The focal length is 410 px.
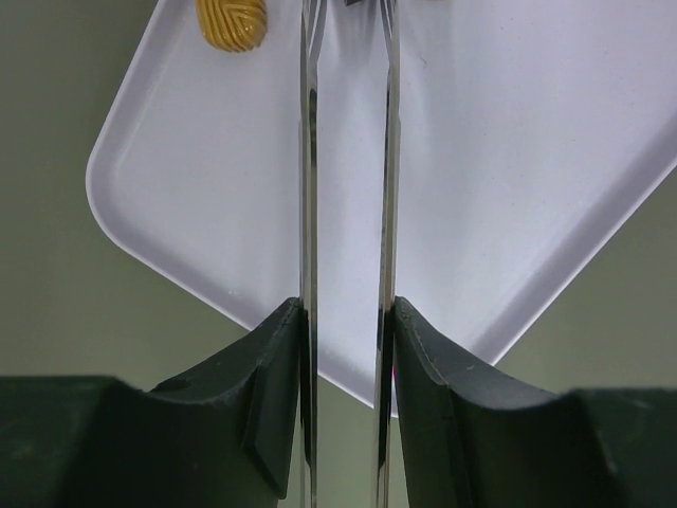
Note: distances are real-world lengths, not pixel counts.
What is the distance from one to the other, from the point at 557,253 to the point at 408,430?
0.132 meters

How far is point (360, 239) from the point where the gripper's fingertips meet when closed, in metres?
0.061

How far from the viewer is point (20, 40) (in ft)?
0.643

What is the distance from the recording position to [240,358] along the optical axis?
0.297 feet

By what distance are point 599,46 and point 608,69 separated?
1.1cm

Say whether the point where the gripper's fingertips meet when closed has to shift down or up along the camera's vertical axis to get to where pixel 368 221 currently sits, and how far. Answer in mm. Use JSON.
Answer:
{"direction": "up", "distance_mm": 35}

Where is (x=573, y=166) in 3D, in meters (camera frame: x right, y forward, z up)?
(0.104, 0.185, 0.040)

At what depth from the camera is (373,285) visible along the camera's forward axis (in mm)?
207

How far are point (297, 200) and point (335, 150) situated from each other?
30 millimetres

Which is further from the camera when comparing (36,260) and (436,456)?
(36,260)

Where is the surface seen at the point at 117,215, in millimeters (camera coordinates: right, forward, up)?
(-116, 210, 20)

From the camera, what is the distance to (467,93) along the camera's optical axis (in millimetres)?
182

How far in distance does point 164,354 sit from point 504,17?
241mm

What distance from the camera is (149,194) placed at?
8.18 inches

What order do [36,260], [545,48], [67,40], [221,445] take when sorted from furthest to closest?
[36,260] → [67,40] → [545,48] → [221,445]

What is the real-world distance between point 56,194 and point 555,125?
24.9 cm

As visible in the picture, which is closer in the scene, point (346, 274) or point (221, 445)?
point (221, 445)

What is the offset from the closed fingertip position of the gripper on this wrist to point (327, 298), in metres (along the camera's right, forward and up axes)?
(-0.009, 0.065, -0.004)

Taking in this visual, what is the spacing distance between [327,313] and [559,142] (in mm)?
137

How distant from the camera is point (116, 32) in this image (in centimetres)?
19.0

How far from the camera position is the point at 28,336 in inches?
9.57

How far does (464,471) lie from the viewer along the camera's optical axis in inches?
2.41

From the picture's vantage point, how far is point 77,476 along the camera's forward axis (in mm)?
33

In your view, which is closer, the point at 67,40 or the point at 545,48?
the point at 545,48

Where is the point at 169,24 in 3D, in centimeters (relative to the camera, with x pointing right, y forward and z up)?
(-7.7, 18.2, 10.2)

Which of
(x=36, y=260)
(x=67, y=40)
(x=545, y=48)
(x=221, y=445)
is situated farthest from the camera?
(x=36, y=260)

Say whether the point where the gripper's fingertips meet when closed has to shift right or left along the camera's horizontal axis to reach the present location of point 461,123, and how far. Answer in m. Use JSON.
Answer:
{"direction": "right", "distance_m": 0.052}
